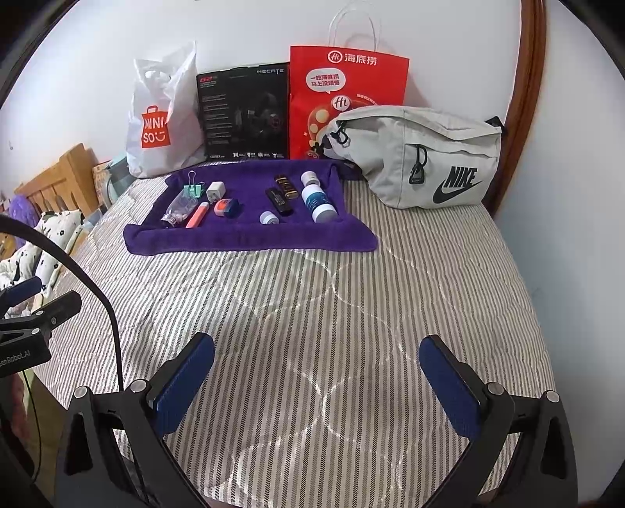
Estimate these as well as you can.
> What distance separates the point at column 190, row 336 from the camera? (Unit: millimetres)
243
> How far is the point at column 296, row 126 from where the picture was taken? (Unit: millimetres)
440
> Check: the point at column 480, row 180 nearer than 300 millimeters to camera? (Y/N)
N
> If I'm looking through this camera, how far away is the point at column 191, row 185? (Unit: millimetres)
406
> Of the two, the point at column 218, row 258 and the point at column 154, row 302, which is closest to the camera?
point at column 154, row 302
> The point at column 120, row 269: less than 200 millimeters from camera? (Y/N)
N
